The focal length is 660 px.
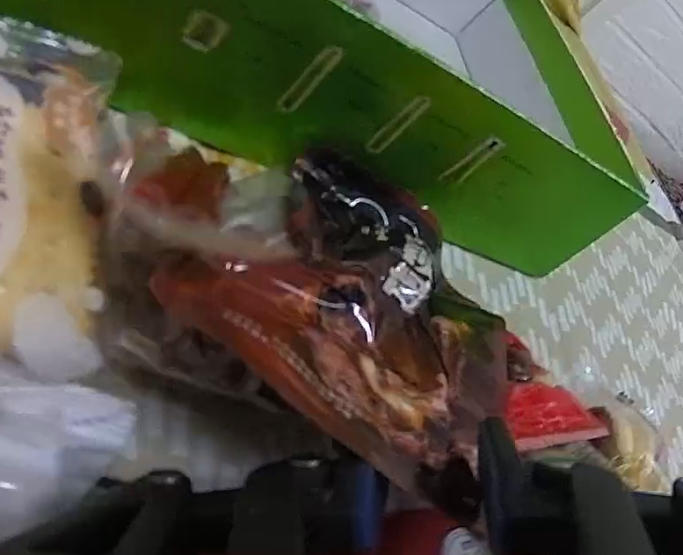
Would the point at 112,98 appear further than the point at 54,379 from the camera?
Yes

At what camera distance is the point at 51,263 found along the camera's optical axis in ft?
0.40

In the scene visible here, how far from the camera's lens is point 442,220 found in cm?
26.4

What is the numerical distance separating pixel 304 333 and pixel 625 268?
334 millimetres

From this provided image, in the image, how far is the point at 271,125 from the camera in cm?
21.3

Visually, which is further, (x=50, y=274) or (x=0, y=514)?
(x=50, y=274)

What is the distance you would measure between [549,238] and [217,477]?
0.623 ft

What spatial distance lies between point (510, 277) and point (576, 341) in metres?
0.05

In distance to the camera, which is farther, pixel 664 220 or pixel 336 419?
pixel 664 220

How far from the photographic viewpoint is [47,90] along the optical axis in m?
0.13

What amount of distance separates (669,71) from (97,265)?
943 millimetres

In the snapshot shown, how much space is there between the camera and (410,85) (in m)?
0.20

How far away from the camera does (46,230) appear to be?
0.12 m

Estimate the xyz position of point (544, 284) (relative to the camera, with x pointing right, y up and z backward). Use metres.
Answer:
(0.100, -0.004, -0.314)

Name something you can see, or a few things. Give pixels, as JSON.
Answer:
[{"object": "dark red-brown clear packet", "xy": [343, 306]}]

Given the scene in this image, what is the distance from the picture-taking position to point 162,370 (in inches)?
5.76

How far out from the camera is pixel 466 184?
0.25 meters

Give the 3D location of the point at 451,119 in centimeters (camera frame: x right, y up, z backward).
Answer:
(3.7, 5.4, -21.7)
